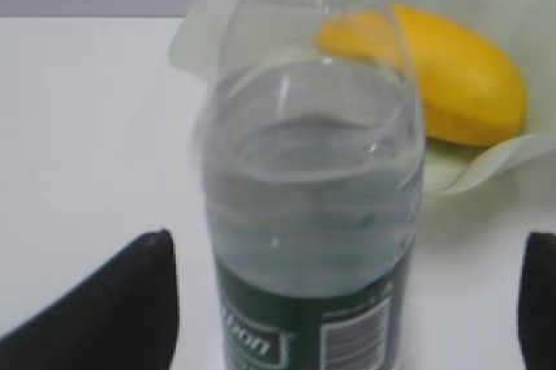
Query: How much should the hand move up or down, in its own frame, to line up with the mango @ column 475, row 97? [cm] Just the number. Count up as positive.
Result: -2.3
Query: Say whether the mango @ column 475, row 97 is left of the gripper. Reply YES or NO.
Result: NO
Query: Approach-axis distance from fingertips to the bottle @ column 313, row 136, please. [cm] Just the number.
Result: 2.8
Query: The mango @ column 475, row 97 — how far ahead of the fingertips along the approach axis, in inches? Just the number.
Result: 6.7
